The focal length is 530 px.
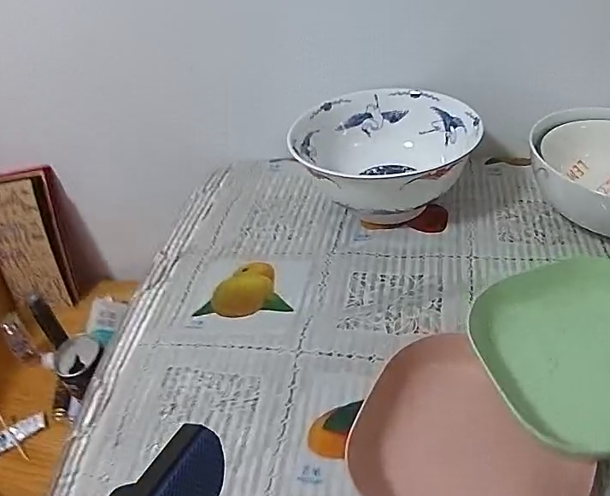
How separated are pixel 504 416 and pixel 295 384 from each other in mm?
145

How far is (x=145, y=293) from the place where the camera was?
473 millimetres

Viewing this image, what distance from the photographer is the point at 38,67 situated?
62.5 cm

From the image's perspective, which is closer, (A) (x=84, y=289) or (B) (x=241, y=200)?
(B) (x=241, y=200)

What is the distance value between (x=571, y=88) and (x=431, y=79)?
153 mm

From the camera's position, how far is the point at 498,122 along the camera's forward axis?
53.9 centimetres

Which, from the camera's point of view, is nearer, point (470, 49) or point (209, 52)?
point (470, 49)

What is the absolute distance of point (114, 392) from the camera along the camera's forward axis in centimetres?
38.7

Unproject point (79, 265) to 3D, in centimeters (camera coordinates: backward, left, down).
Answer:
(-81.0, 37.4, 2.3)

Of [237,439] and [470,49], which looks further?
[470,49]

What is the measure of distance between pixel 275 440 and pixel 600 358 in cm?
21.7

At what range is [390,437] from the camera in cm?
30.9

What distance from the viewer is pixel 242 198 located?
0.564 m

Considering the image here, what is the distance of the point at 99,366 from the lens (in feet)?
1.370

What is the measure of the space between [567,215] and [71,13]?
61.7 centimetres

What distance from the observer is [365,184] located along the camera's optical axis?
1.375 feet

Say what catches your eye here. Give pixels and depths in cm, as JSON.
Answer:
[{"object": "pink plate", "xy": [454, 454], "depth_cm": 29.2}, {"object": "blue-patterned bowl", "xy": [382, 153], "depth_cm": 54.4}, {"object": "green plate", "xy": [588, 351], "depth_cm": 29.2}]

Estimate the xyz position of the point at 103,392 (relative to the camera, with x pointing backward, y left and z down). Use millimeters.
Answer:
(-389, 166, 109)
